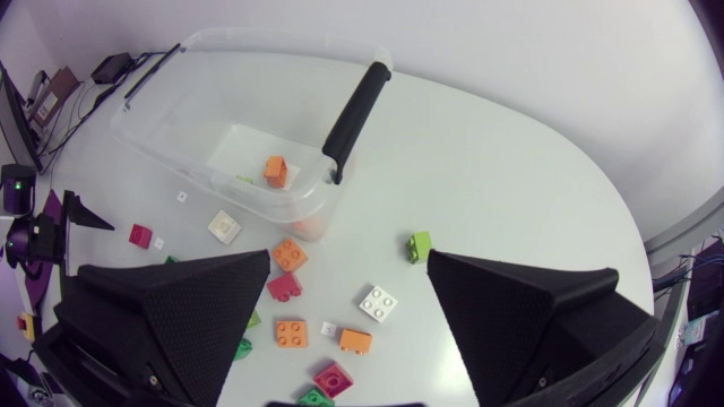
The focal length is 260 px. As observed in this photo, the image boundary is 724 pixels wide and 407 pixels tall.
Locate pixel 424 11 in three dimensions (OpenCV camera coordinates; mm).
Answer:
(125, -307, 352)

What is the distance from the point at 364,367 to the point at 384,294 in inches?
3.67

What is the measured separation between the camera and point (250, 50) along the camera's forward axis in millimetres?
269

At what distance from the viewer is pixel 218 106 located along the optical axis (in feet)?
1.177

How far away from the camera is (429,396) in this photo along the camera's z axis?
22.2 centimetres

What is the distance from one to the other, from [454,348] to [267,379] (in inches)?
8.88

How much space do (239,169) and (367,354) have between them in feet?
1.020

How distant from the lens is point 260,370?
238 mm

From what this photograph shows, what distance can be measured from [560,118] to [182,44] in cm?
69.3

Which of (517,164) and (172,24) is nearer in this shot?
(517,164)

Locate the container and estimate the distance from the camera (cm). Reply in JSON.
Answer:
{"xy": [170, 107], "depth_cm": 27.3}

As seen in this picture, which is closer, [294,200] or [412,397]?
[294,200]

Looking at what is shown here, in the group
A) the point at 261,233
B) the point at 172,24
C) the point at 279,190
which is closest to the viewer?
the point at 261,233

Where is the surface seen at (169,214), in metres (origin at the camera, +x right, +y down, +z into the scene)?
(-0.286, 0.037, 0.329)

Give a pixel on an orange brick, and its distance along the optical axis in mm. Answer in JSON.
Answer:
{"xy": [275, 170], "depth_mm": 325}

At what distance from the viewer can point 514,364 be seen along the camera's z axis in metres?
0.044

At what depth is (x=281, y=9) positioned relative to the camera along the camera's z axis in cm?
41.9

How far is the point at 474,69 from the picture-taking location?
41.4 centimetres

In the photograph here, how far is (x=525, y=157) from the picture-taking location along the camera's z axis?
374mm
